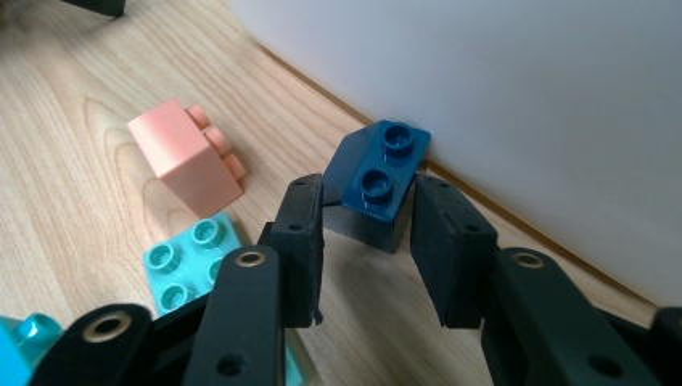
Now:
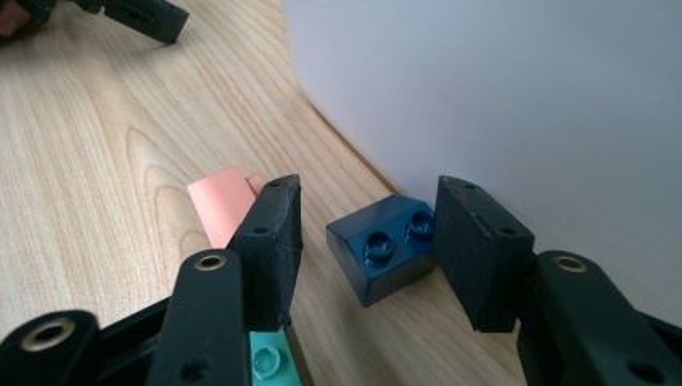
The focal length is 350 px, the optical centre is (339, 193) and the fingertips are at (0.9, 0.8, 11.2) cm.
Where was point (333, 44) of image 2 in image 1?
out of view
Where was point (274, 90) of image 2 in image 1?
[222, 40]
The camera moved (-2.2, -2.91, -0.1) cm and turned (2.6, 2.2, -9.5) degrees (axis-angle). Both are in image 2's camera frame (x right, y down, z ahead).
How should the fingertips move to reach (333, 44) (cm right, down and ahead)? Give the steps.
In image 1: out of view, so can't triangulate
Depth by eye ≈ 12.9 cm
Right of the camera = (x − centre x) × depth ÷ focal length = (333 − 339) × 12.9 ÷ 350 = -0.2 cm
Down from the camera = (y − centre y) × depth ÷ focal length = (44 − 193) × 12.9 ÷ 350 = -5.5 cm
Offset = (right, down, depth) − fingertips = (-0.2, -5.5, 12.9) − (0.9, 0.8, 11.2) = (-1.1, -6.3, 1.7) cm
Between the fingers? no
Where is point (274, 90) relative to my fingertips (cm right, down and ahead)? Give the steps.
In image 1: (222, 40)
Lens distortion: small
Without the rotation = (222, 40) rotated by (-2.6, -2.2, 9.5) degrees = (235, 39)
Disparity in y = 39 − 90 = -51 px
Pixels from centre = 39 − 193 = -154 px
Depth = (focal length × move down − pixels from centre × move ahead) ÷ disparity = (350 × (-2.91) − (-154) × (-0.1)) ÷ (-51) = (-1018.5 − 15.4) ÷ (-51) = -1033.9 ÷ (-51) = 20.3 cm
Right of the camera = (x − centre x) × depth ÷ focal length = (274 − 339) × 20.3 ÷ 350 = -3.8 cm
Down from the camera = (y − centre y) × depth ÷ focal length = (90 − 193) × 20.3 ÷ 350 = -6.0 cm
Offset = (right, down, depth) − fingertips = (-3.8, -6.0, 20.3) − (0.9, 0.8, 11.2) = (-4.7, -6.8, 9.1) cm
Between the fingers? no
